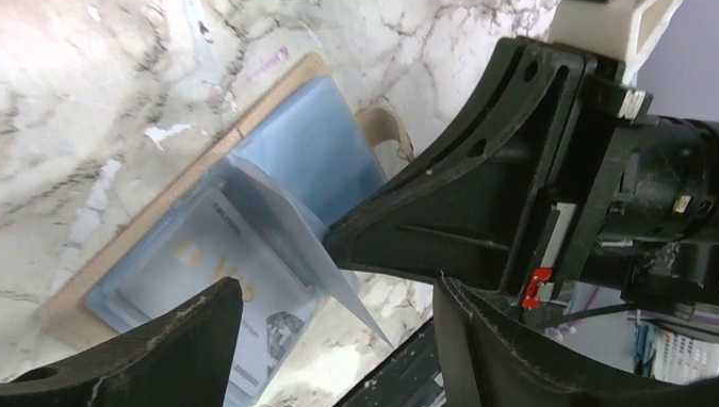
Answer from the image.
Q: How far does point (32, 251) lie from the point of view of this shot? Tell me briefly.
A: About 0.152 m.
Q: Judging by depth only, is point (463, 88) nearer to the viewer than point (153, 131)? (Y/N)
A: N
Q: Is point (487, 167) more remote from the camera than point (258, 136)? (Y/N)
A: N
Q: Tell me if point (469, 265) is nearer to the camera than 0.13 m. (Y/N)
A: N
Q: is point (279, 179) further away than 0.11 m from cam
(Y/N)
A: Y
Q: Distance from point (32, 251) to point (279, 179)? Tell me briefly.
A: Estimated: 0.101 m.
